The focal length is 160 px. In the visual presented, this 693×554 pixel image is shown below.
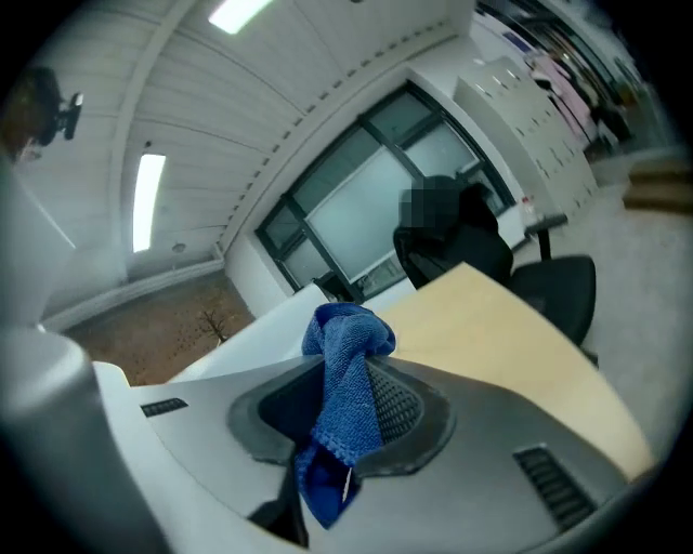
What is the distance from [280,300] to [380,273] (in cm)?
177.2

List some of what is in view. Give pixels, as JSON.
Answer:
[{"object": "cloth", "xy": [344, 325]}]

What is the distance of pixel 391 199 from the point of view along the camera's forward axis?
2.097 meters

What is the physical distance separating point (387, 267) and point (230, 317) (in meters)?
3.031

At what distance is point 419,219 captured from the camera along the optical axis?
64.4 cm

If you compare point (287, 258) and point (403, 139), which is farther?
point (287, 258)

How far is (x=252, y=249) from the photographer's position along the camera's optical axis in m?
2.694

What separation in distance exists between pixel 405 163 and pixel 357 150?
0.758 m

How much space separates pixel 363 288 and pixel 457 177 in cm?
210.1

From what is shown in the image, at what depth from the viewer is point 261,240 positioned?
9.596 feet

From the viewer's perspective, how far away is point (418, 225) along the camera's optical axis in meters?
0.641

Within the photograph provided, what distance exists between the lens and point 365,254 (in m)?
2.447

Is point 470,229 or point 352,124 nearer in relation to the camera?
point 470,229

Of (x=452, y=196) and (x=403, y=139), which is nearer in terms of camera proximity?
(x=452, y=196)

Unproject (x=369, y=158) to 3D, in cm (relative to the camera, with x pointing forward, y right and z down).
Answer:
(201.1, 36.7, -164.4)

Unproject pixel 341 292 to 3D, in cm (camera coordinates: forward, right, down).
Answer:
(276.2, -3.6, 30.3)

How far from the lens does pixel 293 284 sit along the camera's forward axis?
2.945 m

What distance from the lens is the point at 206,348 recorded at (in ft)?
6.928
